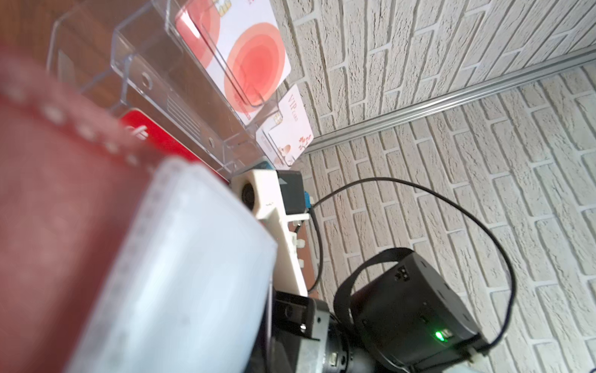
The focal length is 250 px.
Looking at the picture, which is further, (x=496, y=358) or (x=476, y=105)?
(x=476, y=105)

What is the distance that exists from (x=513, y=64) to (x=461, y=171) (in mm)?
289

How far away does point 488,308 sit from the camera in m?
0.688

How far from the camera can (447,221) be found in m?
0.770

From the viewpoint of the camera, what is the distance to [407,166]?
0.838m

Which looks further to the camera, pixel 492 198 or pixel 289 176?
pixel 492 198

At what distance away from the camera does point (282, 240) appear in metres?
0.165

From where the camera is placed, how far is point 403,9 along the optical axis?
0.553 meters

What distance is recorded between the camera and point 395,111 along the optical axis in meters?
0.871

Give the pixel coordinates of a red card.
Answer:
(147,134)

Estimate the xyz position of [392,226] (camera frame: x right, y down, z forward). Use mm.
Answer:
(278, 116, 796)

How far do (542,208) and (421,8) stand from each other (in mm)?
565

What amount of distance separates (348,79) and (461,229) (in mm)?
493

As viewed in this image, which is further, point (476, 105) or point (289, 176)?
point (476, 105)

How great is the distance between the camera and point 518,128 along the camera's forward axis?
804 millimetres

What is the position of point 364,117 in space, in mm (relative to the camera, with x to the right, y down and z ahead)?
(206, -202, 868)

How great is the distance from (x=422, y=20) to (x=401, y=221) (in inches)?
18.41

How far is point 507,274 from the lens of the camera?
0.700m
